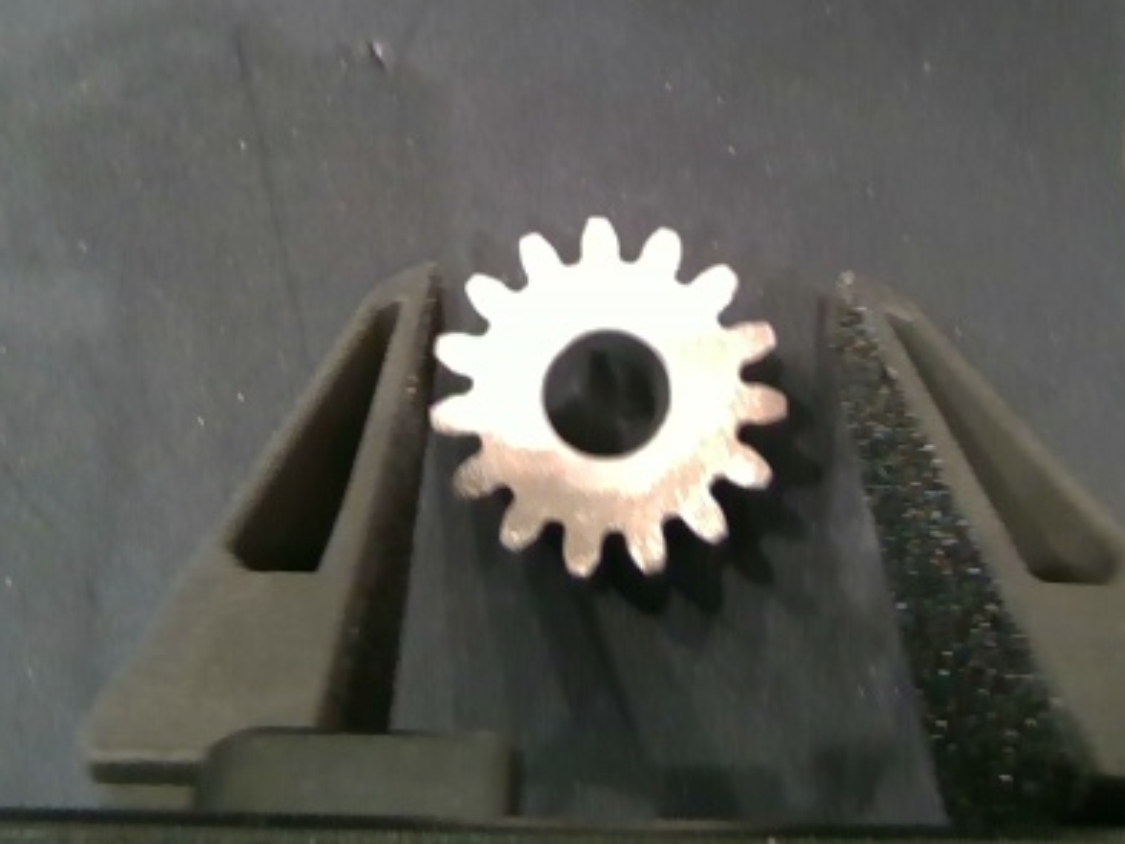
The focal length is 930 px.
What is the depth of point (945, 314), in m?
0.136
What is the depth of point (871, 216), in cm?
13.8
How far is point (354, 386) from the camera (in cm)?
10.1
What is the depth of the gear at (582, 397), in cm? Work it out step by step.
True size: about 3.9 cm
Edges: (449, 397), (784, 397)
Size in pixels = 784 - 449 = 335 px
Distance from the camera = focal length * true size / size in pixels = 930 * 3.9 / 335 = 10.8 cm
